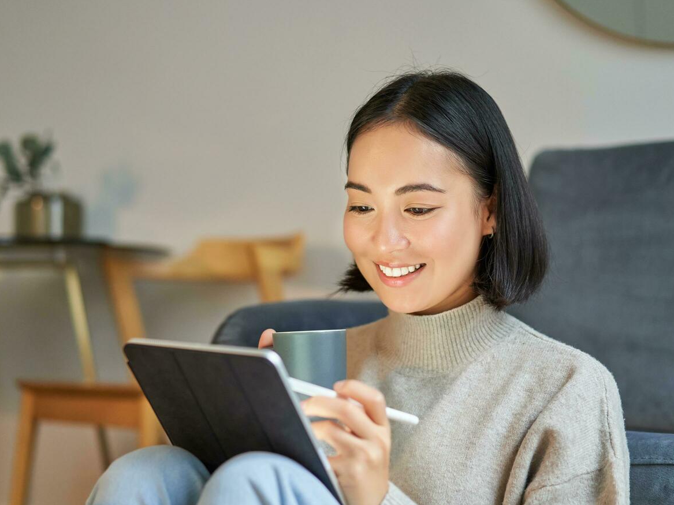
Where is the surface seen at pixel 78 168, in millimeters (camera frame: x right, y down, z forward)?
(-747, -242, 2317)

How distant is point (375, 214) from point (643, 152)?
61cm

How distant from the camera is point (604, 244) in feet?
4.18

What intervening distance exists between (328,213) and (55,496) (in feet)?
3.93

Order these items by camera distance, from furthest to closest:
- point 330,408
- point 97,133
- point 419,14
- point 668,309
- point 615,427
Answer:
point 97,133 → point 419,14 → point 668,309 → point 615,427 → point 330,408

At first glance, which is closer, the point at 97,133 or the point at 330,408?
the point at 330,408

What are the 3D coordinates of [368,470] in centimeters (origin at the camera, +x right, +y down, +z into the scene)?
(3, 19, 72)

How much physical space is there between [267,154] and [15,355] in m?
1.03

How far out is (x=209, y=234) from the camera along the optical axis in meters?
2.15

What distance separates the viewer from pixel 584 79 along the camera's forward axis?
5.63 ft

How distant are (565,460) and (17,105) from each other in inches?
83.1

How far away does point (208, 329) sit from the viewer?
217 cm

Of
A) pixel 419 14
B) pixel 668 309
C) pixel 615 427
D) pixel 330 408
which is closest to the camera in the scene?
pixel 330 408

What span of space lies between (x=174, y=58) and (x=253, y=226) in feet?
1.70

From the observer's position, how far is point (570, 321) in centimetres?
124

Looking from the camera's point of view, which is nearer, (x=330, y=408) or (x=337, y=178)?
(x=330, y=408)

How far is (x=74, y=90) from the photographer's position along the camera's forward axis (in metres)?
2.33

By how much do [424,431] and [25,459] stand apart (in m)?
1.30

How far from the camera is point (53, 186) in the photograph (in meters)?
2.34

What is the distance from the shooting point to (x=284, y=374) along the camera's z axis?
0.61 m

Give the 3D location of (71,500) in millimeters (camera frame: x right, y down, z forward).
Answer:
(-771, 721, 2321)

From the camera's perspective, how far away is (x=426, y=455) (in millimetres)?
908

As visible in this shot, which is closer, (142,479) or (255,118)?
(142,479)
